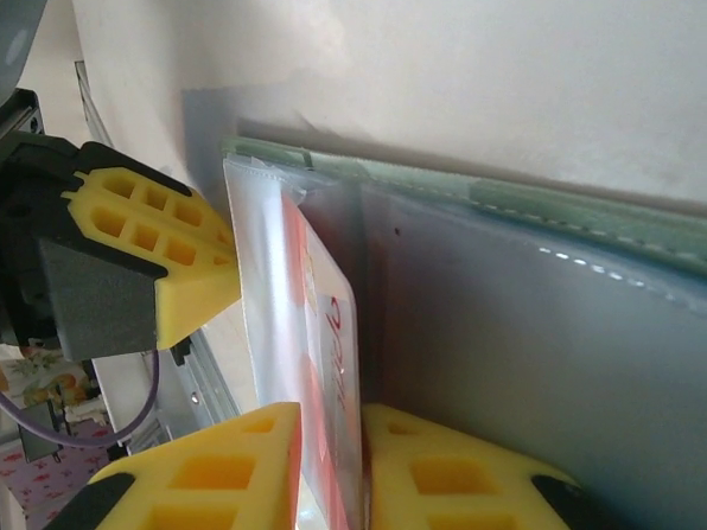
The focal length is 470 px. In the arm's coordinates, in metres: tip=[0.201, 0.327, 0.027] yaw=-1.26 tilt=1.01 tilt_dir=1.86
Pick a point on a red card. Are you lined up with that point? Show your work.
Red card: at (325, 330)
Where the gripper would land, going straight down: (331, 423)
Error right in the image ≈ -0.003 m
Error up in the image ≈ 0.021 m
Image right, in the arm's axes = (cos(yaw), sin(yaw)) = (cos(-1.26), sin(-1.26)) = (0.306, -0.952)
Image up, in the arm's axes = (-sin(yaw), cos(yaw)) = (0.952, 0.306)
Move = error right · image right + error up · image up = -0.003 · (0.306, -0.952) + 0.021 · (0.952, 0.306) = (0.019, 0.009) m
Target = tip + move = (0.201, 0.327) + (0.019, 0.009) = (0.220, 0.336) m
Distance to move = √(0.019² + 0.009²) = 0.021 m
Lined up (within 0.02 m)? 0.021 ≥ 0.02, so no
